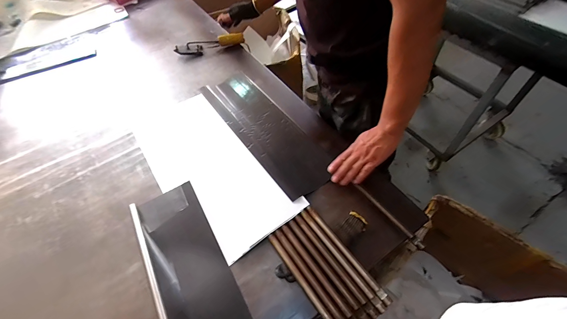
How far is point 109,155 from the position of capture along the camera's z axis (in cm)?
83.7

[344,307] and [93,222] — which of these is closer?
[344,307]

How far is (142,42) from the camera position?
1197 mm

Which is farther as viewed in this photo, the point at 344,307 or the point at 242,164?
the point at 242,164

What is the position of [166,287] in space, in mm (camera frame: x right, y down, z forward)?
(-241, 264, 565)

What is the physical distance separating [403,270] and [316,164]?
64.4 centimetres

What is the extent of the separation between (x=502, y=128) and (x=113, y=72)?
2.352 meters

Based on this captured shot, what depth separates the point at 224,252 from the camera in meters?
0.635

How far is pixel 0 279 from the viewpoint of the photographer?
0.630 m

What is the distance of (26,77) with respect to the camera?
1133 mm

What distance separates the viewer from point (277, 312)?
56.2 centimetres

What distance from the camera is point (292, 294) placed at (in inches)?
22.76

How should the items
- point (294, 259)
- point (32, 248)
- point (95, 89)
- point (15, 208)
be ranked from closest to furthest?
point (294, 259), point (32, 248), point (15, 208), point (95, 89)

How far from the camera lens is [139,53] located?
1146 mm

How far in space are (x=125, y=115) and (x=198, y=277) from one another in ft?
2.067

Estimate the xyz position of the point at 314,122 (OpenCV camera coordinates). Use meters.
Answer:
(0.098, -0.117, 0.876)

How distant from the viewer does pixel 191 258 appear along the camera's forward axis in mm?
626

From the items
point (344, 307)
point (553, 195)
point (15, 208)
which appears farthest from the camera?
point (553, 195)

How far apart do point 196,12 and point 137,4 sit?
40.8cm

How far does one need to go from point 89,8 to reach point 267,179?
4.721ft

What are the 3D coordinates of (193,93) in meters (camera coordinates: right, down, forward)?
(-0.315, -0.230, 0.963)

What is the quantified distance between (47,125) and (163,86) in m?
0.395

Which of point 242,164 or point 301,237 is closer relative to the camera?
point 301,237
